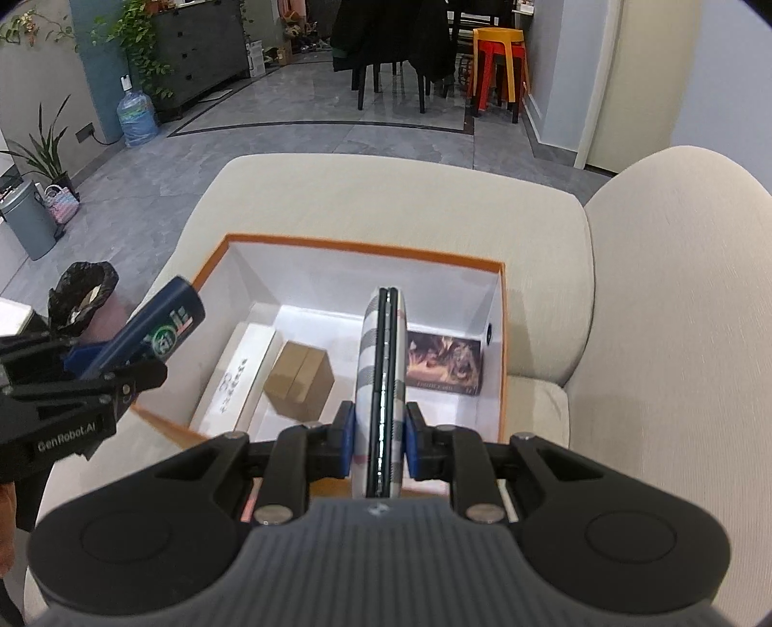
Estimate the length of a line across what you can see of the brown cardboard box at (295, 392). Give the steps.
Physical size ≈ 7.3 cm
Edges: (285, 417), (314, 347)
Apparent size = sqrt((314 - 285)^2 + (417 - 347)^2) = 76 px
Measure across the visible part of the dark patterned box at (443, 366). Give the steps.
Physical size ≈ 5.9 cm
Edges: (440, 391), (448, 336)
Apparent size = sqrt((448 - 440)^2 + (391 - 336)^2) = 56 px
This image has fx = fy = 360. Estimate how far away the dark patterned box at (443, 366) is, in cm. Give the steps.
Depth = focal length * physical size / apparent size = 360 * 5.9 / 56 = 37.9 cm
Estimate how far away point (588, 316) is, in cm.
39.1
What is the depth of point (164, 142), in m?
1.876
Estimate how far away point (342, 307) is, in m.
0.412
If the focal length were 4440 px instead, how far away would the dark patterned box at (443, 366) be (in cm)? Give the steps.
Depth = focal length * physical size / apparent size = 4440 * 5.9 / 56 = 467.8 cm
